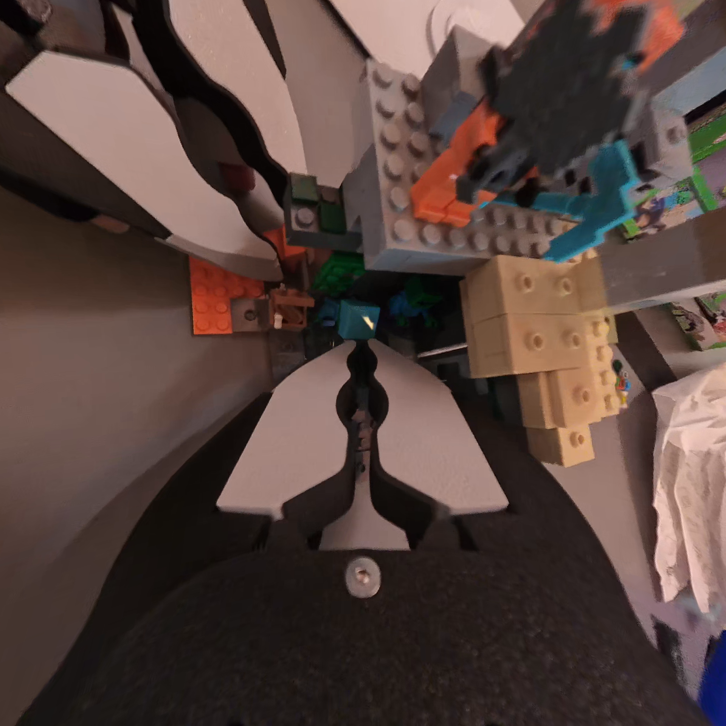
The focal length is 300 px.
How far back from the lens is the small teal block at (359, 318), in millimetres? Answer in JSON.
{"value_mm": 128}
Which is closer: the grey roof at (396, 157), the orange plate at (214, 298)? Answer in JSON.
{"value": "grey roof"}
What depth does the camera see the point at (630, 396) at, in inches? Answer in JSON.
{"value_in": 11}
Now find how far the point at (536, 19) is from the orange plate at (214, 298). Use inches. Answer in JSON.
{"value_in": 5}
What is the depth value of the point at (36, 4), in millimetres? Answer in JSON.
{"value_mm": 65}
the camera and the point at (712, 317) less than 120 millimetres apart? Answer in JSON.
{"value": false}
